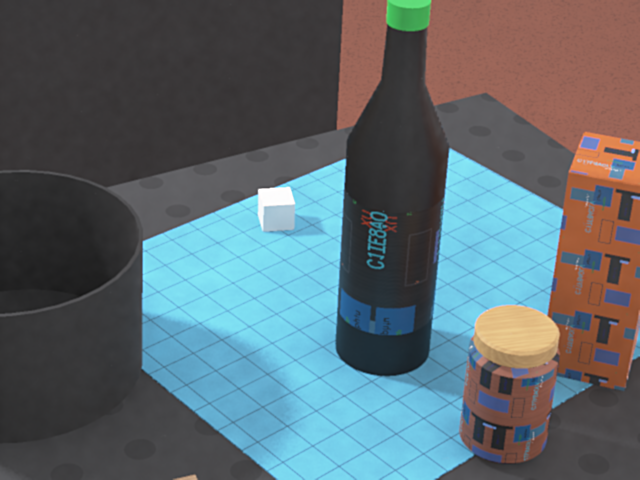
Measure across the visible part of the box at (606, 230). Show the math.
Real span ≈ 19.4 cm
Endpoints: (584, 381), (620, 138)
Span in the image = √((620 − 584)² + (381 − 138)²) = 246 px
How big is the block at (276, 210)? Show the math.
Real span ≈ 3.8 cm
Endpoints: (276, 188), (276, 230)
Span in the image = 230 − 188 = 42 px
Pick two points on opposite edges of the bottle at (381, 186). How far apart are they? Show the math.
Real span ≈ 7.5 cm
Endpoints: (344, 184), (445, 190)
Span in the image = √((445 − 344)² + (190 − 184)²) = 101 px
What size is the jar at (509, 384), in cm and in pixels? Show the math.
Real span ≈ 11.4 cm
Endpoints: (500, 463), (519, 306)
Span in the image = √((519 − 500)² + (463 − 306)²) = 158 px
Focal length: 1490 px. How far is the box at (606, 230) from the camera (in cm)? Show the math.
Depth = focal length × real span / span in the image = 1490 × 19.4 / 246 = 117.5 cm
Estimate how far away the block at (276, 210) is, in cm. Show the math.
Depth = focal length × real span / span in the image = 1490 × 3.8 / 42 = 134.8 cm
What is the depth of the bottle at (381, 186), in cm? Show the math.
Depth = focal length × real span / span in the image = 1490 × 7.5 / 101 = 110.6 cm
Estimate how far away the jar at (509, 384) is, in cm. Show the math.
Depth = focal length × real span / span in the image = 1490 × 11.4 / 158 = 107.5 cm
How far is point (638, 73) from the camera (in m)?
3.718
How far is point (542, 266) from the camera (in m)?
1.303
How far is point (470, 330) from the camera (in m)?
1.218
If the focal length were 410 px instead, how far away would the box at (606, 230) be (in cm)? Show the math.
Depth = focal length × real span / span in the image = 410 × 19.4 / 246 = 32.3 cm
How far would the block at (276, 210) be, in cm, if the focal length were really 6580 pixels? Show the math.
Depth = focal length × real span / span in the image = 6580 × 3.8 / 42 = 595.3 cm
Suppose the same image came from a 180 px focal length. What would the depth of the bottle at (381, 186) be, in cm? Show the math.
Depth = focal length × real span / span in the image = 180 × 7.5 / 101 = 13.4 cm
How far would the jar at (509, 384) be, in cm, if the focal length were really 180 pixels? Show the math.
Depth = focal length × real span / span in the image = 180 × 11.4 / 158 = 13.0 cm
